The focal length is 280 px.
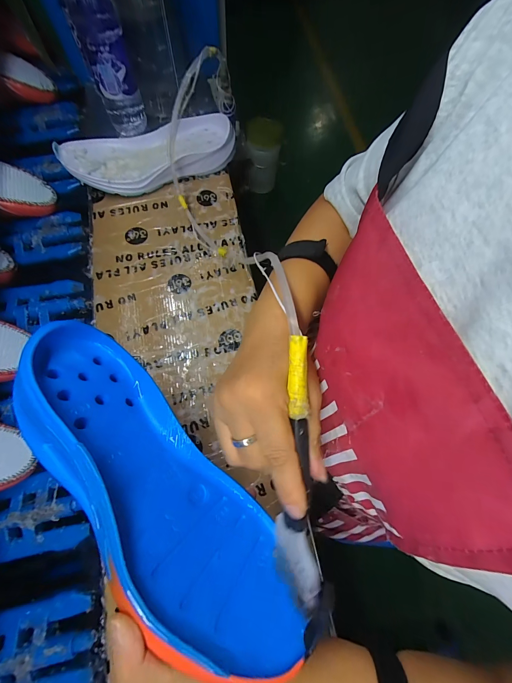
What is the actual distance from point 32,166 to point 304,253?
1.870 feet

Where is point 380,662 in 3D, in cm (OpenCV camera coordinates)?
(8.7, 22.4, 19.9)

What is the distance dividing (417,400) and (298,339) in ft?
0.230

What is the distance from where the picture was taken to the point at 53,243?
48.6 centimetres

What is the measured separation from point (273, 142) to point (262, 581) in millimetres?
747

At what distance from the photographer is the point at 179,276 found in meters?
0.430

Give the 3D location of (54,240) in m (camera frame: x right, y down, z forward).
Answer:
(-0.342, -0.172, 0.484)

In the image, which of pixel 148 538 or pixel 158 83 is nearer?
pixel 148 538

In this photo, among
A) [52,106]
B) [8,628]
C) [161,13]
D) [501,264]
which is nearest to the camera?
[501,264]

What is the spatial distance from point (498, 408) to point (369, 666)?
20.9cm

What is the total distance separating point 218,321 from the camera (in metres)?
0.409

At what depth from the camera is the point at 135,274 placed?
1.402 feet

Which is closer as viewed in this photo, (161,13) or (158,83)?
(161,13)

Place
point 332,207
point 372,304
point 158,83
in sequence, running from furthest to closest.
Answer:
point 158,83
point 332,207
point 372,304

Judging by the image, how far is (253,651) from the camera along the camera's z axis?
6.61 inches

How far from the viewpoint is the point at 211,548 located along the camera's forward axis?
201mm

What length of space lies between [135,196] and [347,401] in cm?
47.5

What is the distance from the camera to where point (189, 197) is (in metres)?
0.479

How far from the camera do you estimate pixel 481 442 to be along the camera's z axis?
0.124 metres

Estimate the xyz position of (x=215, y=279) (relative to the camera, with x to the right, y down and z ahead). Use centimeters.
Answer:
(-6.2, -9.4, 43.2)

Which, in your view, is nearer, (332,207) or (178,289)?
(332,207)

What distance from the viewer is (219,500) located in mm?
225

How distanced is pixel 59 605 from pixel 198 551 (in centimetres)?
28.8
